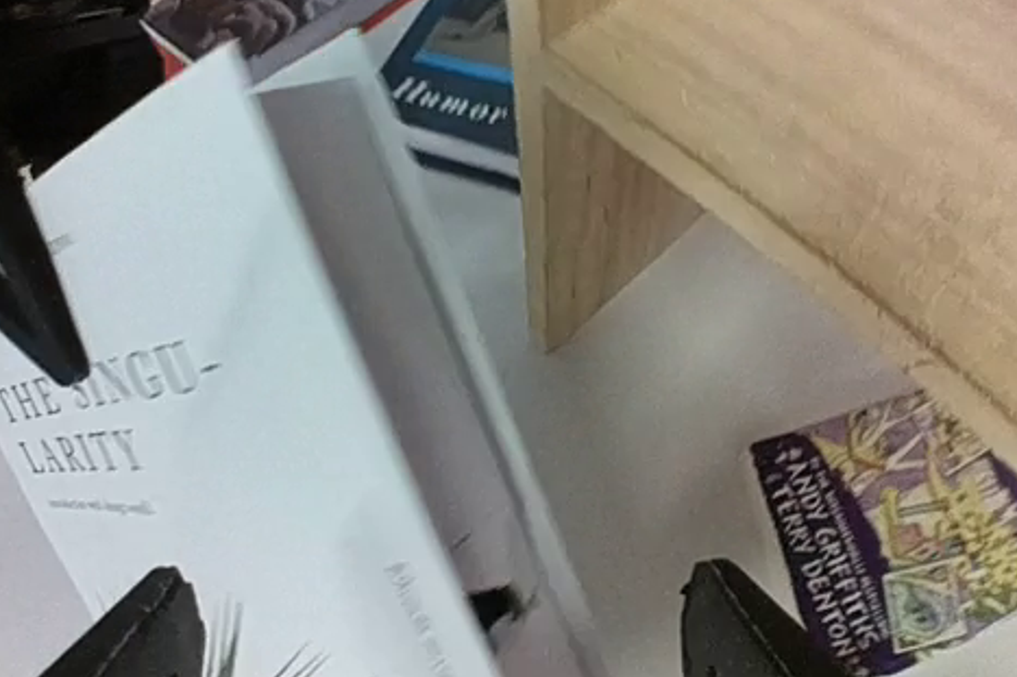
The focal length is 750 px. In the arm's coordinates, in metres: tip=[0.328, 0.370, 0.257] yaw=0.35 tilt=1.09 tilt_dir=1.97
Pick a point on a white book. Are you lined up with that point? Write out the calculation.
White book: at (227, 447)
Spot straight below the gripper: (467, 637)
Offset right in the picture ≈ -0.049 m
Offset up in the picture ≈ 0.038 m
Picture right, in the arm's axes = (cos(yaw), sin(yaw)) = (cos(0.35), sin(0.35)) = (0.939, 0.343)
Picture up, in the arm's axes = (-sin(yaw), cos(yaw)) = (-0.343, 0.939)
Move = offset right × picture right + offset up × picture up = -0.049 × (0.939, 0.343) + 0.038 × (-0.343, 0.939) = (-0.059, 0.019) m
Target = tip + move = (0.328, 0.370) + (-0.059, 0.019) = (0.269, 0.389) m
Distance to move = √((-0.059)² + 0.019²) = 0.062 m
Lined up (within 0.02 m)? 0.062 ≥ 0.02, so no
